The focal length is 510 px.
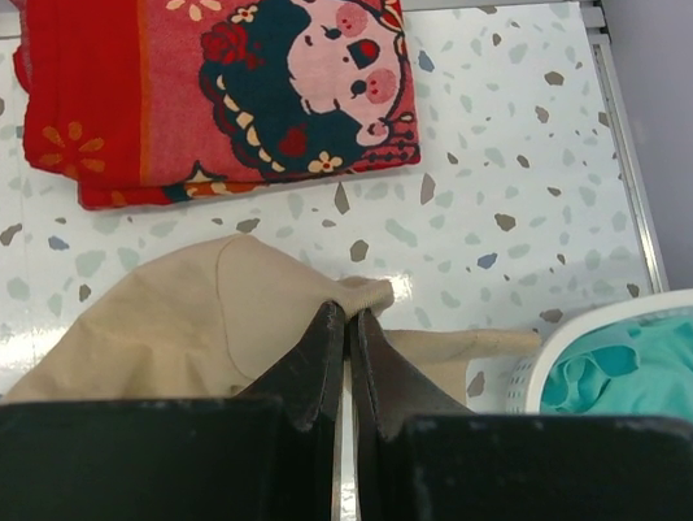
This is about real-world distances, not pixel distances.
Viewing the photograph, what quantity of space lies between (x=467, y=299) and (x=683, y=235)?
0.748ft

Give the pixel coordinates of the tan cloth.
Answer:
[174,324]

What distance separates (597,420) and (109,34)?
1.345 ft

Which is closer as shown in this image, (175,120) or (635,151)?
(175,120)

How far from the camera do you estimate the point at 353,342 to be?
0.383ft

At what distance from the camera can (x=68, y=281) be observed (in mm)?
383

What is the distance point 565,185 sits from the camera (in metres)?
0.453

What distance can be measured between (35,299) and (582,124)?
18.95 inches

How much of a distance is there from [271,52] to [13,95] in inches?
8.15

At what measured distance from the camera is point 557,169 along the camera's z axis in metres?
0.454

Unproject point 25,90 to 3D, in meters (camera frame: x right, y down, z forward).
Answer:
(-0.239, -0.126, 0.376)

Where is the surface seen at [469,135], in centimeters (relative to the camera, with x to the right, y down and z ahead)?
(10.8, -11.0, 44.7)

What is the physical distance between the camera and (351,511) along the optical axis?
11.0 cm

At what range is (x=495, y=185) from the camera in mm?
443

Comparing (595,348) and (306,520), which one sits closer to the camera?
(306,520)

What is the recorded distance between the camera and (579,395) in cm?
40.1

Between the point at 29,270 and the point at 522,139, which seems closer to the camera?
the point at 29,270

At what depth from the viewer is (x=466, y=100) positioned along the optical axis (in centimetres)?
45.1
